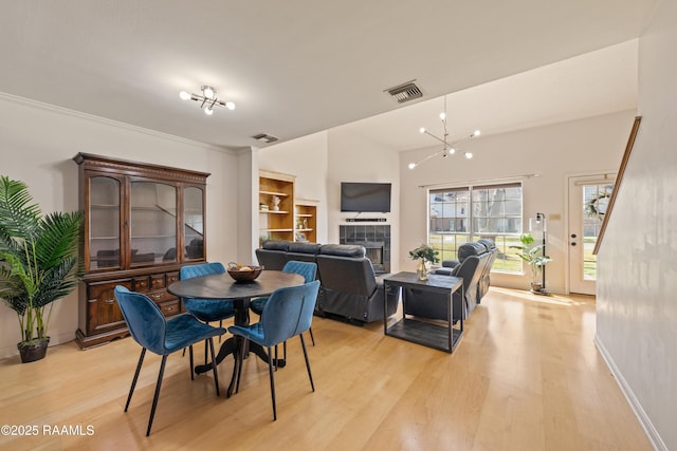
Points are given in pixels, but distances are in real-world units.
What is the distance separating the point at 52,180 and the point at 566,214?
728 cm

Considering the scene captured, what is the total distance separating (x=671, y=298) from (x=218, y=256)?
4532mm

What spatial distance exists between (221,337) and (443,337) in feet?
7.91

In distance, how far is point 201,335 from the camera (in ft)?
6.20

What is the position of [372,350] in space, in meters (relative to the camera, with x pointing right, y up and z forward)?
(0.34, -1.24, 2.68)

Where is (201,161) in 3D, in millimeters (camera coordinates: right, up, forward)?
(-2031, 957, 4012)

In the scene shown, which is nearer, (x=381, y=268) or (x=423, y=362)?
(x=423, y=362)

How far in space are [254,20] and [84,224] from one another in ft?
8.92

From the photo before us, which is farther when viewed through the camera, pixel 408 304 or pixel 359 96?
pixel 408 304

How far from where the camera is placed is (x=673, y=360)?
1348mm

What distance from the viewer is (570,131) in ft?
15.5

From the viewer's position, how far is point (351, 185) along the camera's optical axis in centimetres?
600

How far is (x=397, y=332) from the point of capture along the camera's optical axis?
305 centimetres

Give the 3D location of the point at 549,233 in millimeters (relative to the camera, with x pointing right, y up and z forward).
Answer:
(3853, -155, 4941)

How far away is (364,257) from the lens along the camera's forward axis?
308 cm

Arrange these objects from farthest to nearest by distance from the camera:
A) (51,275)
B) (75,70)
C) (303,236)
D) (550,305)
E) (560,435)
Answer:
1. (303,236)
2. (550,305)
3. (51,275)
4. (75,70)
5. (560,435)

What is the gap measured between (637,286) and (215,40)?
3.25 meters

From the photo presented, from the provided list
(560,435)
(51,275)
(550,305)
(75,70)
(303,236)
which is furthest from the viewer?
(303,236)

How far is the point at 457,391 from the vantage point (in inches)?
79.2

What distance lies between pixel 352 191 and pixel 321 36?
4318 mm

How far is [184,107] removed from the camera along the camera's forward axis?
9.02ft

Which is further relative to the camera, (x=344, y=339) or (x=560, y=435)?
(x=344, y=339)

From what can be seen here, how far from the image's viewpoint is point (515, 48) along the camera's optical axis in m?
1.85
